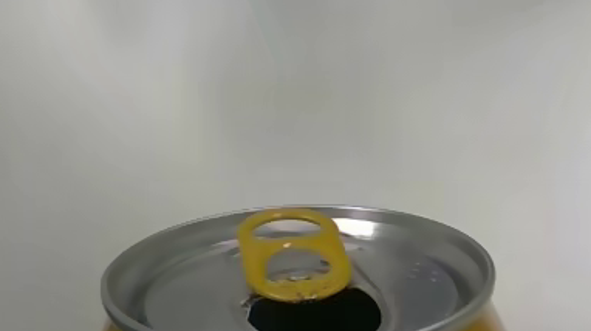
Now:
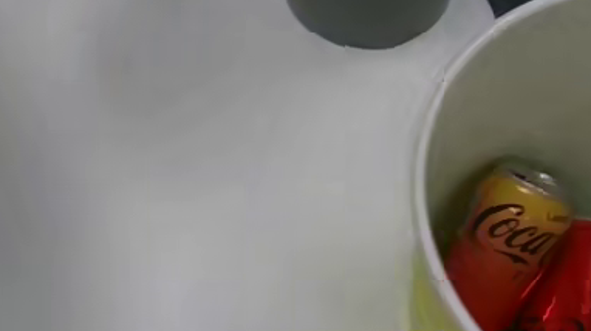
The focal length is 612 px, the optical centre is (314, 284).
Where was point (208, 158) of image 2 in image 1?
[422, 180]
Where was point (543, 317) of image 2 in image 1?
out of view
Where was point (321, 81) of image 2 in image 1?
[558, 34]
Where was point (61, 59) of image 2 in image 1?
[178, 117]
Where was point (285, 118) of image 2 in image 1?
[523, 95]
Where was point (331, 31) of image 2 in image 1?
out of view
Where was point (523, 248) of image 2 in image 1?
out of view
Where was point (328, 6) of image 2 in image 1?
out of view
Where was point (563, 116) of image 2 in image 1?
out of view
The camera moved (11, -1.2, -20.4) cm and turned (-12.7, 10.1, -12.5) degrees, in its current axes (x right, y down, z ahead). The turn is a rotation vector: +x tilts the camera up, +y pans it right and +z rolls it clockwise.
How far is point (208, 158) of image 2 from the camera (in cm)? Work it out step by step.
Match in image 1: (422, 180)
Lens distortion: small
Without the rotation = (422, 180) rotated by (12.7, -10.1, 12.5) degrees = (353, 53)
Shift in x = 353 - 208 = 145 px
Pixels from centre = 353 - 314 = 39 px
Depth = (focal length * move right - pixels from centre * move ahead) / shift = (612 * 11 - 39 * (-20.4)) / 145 = (6732 - (-795.6)) / 145 = 7527.6 / 145 = 51.9 cm
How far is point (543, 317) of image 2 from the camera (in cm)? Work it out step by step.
Match in image 1: out of view, so can't triangulate
Depth by eye ~ 39.9 cm
